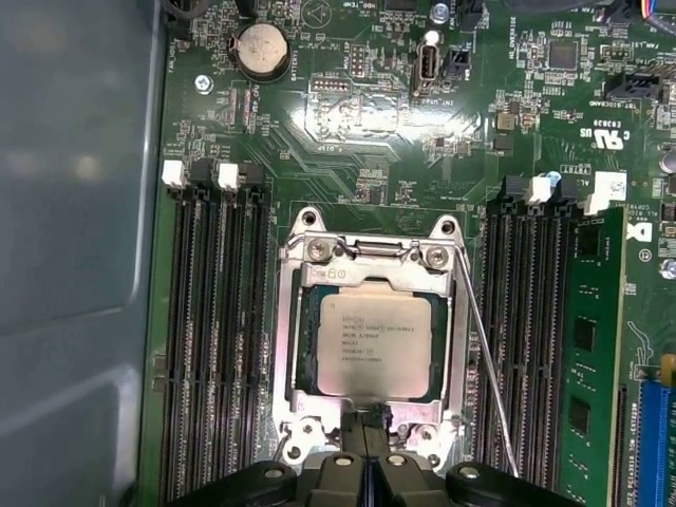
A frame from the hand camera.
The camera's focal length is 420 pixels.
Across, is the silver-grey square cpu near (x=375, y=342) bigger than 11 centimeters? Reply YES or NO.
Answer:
NO
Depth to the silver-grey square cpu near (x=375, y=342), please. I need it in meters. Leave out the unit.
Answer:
0.162
